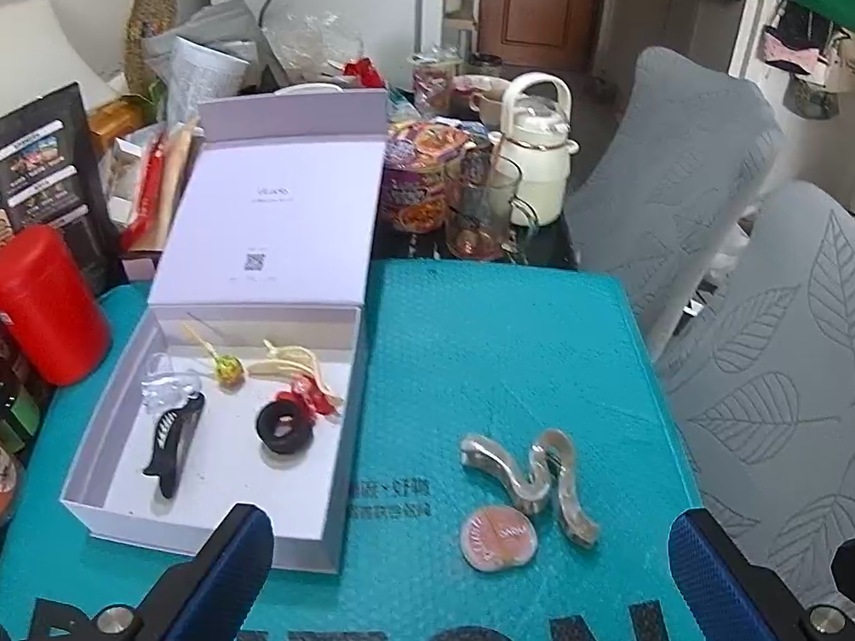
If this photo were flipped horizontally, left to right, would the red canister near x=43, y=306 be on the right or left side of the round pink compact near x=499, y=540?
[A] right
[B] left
[A] right
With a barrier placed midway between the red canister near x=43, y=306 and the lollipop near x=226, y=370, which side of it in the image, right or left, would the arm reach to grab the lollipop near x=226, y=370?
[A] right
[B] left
[A] right
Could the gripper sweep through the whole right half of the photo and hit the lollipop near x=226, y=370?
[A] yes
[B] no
[B] no
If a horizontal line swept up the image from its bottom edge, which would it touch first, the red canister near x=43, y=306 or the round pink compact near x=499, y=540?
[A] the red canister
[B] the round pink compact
[B] the round pink compact
